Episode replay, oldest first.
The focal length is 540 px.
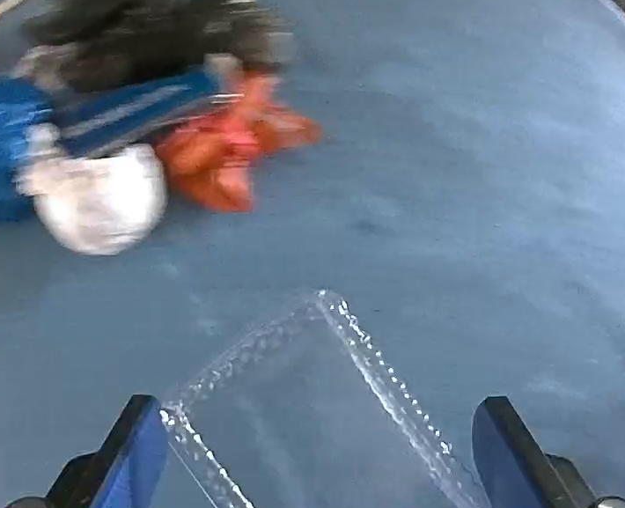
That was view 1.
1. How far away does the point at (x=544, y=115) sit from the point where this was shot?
Approximately 27.3 cm.
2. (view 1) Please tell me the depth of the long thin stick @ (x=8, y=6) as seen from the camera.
Approximately 32.8 cm.
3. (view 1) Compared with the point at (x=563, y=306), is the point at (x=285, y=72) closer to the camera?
No.
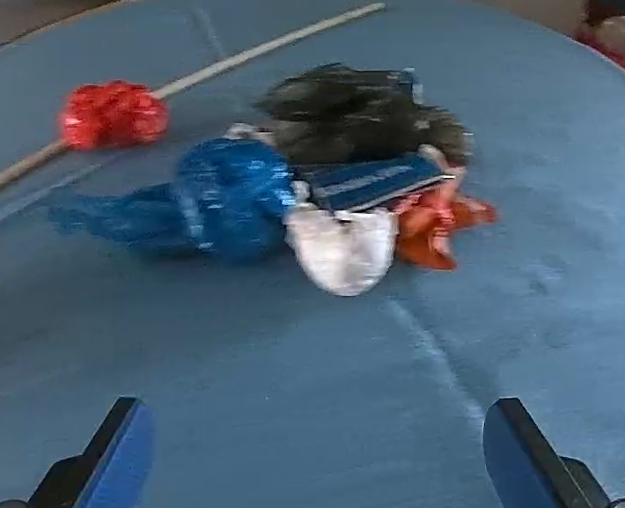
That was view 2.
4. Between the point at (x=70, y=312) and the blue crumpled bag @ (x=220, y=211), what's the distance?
Approximately 9.9 cm.
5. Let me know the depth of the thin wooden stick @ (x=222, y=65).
Approximately 46.5 cm.
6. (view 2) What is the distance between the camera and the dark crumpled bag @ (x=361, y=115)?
Approximately 30.3 cm.
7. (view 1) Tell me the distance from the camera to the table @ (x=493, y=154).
Approximately 25.4 cm.
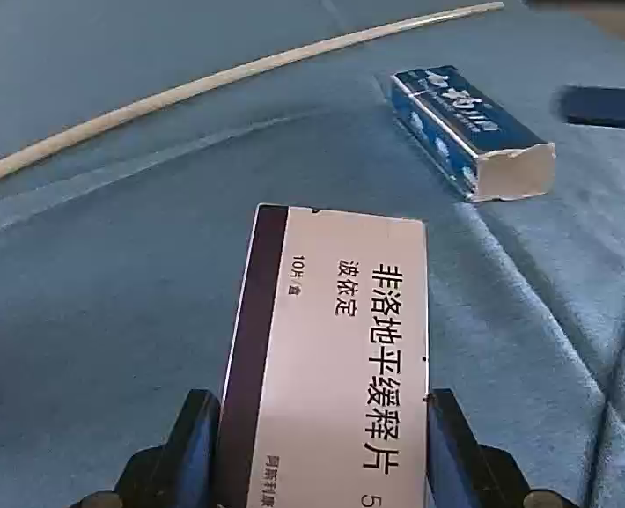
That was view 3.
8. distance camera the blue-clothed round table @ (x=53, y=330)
Approximately 20.1 cm.
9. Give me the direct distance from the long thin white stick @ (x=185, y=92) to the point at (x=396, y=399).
Approximately 25.6 cm.
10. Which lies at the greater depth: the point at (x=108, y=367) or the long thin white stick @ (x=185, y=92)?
The long thin white stick @ (x=185, y=92).
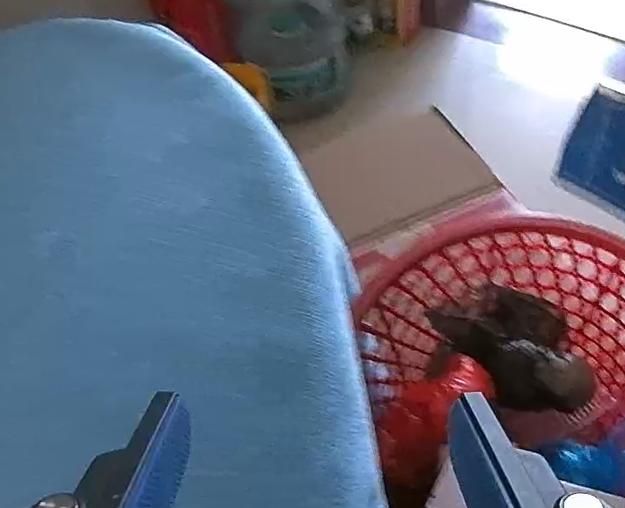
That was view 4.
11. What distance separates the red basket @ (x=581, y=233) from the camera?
Approximately 31.8 cm.
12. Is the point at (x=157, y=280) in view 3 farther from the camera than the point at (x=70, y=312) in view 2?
No.
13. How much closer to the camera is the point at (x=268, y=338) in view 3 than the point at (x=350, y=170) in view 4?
42.2 cm.
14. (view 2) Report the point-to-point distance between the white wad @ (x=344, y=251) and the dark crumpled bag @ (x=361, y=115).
Approximately 9.7 cm.
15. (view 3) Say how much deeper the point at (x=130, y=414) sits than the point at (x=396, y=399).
Approximately 6.6 cm.
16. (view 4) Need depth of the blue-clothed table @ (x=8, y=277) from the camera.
Approximately 29.7 cm.
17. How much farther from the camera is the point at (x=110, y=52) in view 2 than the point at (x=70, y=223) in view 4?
19.4 cm.
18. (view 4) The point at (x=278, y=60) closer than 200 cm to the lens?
Yes.
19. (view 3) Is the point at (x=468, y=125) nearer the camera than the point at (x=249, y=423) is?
No.
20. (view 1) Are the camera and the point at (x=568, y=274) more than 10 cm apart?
Yes.
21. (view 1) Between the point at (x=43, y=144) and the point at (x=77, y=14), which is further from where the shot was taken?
The point at (x=77, y=14).
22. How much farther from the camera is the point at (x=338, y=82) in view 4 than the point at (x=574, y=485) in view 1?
112.8 cm.
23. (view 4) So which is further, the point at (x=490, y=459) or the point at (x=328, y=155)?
The point at (x=328, y=155).
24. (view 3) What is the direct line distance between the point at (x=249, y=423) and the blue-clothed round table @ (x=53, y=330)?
Approximately 12.7 cm.
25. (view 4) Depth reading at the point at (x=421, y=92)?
Approximately 125.5 cm.
